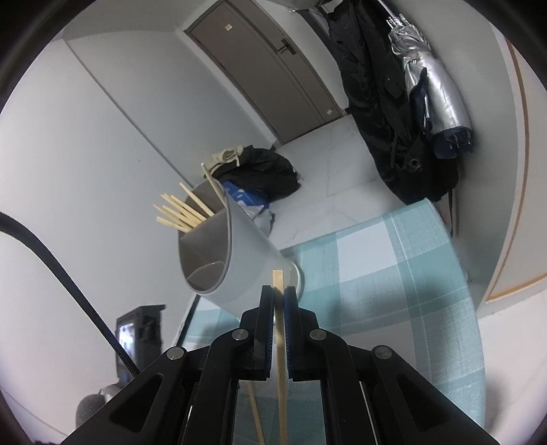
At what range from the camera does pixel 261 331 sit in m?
0.08

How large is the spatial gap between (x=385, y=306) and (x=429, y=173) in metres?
0.25

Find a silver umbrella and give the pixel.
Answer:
(434, 92)

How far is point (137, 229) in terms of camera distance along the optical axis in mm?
948

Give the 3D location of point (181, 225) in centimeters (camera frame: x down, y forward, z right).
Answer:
(-1.6, 26.9, -13.6)

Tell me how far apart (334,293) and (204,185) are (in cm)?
21.0

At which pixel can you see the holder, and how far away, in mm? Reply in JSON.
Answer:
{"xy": [239, 260], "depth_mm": 209}

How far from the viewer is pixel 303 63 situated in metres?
1.64

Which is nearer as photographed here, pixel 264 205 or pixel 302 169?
pixel 264 205

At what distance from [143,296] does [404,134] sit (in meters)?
1.19

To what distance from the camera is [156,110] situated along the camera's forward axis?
3.775 feet

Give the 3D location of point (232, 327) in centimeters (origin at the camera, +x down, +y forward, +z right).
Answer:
(14.1, 30.3, -7.3)

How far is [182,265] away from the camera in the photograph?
0.26 m

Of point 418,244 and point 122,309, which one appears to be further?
point 122,309

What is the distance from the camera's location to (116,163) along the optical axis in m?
0.87

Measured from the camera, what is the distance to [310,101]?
1.98 meters

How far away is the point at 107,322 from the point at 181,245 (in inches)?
35.15

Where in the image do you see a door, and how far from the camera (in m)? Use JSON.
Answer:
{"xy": [260, 68], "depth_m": 1.767}

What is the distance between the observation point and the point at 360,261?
25.1cm
